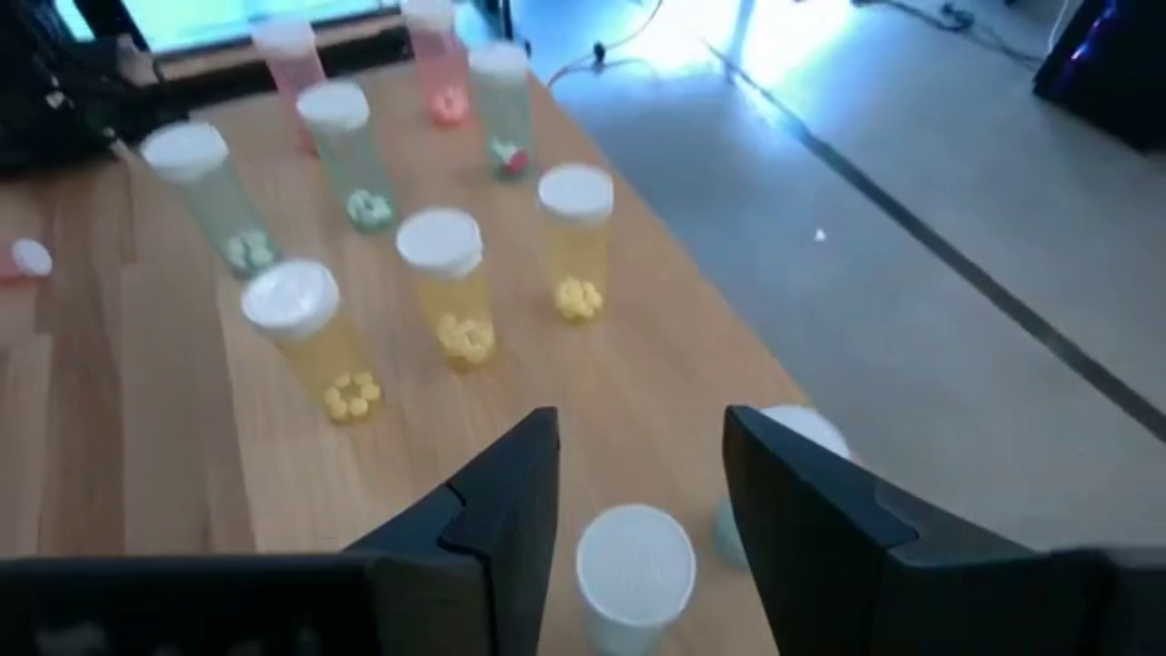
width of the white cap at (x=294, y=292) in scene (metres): 0.026
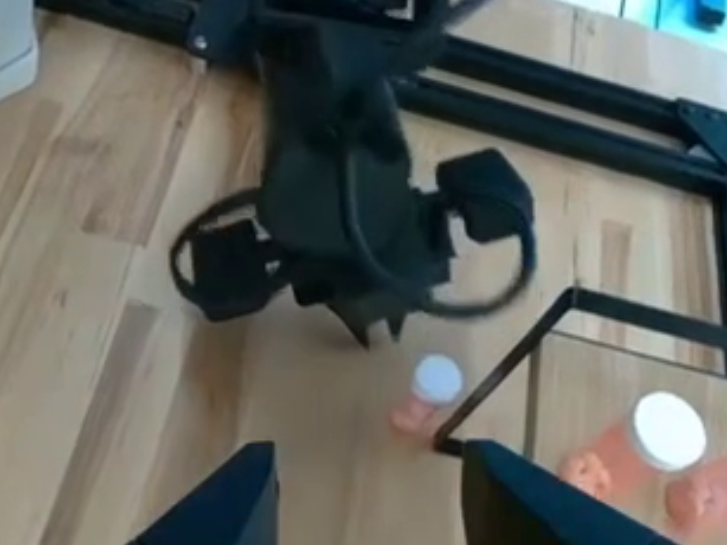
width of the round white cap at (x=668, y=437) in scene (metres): 0.028
